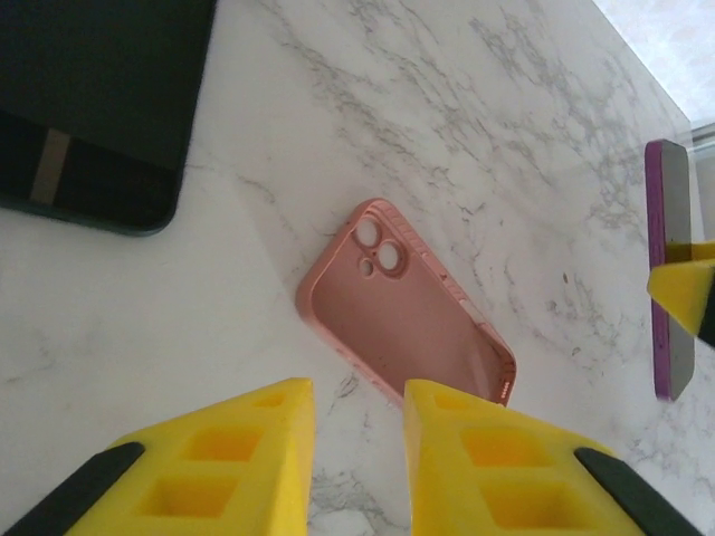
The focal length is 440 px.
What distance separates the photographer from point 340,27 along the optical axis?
9.12 inches

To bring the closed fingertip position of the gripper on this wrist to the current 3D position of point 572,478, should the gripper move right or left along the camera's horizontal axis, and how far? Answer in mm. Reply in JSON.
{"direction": "right", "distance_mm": 28}

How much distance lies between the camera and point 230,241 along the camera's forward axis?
17.6cm

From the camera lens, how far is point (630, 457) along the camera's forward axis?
1.248ft

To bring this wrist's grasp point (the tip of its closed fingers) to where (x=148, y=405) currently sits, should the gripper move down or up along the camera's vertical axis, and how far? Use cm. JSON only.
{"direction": "down", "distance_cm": 1.8}

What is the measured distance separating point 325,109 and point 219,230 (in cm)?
8.7

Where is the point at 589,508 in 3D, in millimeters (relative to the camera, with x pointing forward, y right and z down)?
(52, 28, 29)

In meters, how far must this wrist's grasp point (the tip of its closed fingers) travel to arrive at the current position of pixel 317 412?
0.10

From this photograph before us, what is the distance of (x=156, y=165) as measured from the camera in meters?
0.15

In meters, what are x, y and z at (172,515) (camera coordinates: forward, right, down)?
(0.061, -0.026, 0.035)

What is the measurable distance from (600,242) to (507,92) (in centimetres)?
17.2

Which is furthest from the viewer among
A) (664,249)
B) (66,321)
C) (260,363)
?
(664,249)

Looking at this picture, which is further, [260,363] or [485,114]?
[485,114]

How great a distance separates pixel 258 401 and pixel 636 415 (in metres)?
0.43

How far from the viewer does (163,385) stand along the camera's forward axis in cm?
15.3

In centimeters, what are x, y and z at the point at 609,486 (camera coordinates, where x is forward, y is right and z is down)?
(5.5, 3.2, 2.8)

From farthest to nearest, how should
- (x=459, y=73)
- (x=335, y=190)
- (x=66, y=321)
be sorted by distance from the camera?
1. (x=459, y=73)
2. (x=335, y=190)
3. (x=66, y=321)

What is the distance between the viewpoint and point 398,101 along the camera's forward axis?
252mm

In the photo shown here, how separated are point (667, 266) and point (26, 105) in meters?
0.28

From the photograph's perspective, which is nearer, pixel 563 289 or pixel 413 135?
pixel 413 135

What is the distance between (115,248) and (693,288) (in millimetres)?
247

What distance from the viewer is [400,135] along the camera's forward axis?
250 mm

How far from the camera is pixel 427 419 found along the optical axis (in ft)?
0.24

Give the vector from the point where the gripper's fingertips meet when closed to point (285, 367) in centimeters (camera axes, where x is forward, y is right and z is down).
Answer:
(8.8, -3.1, 1.3)

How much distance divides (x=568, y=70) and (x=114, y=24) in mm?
401

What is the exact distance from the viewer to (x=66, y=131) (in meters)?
0.14

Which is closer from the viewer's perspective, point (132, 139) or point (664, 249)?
point (132, 139)
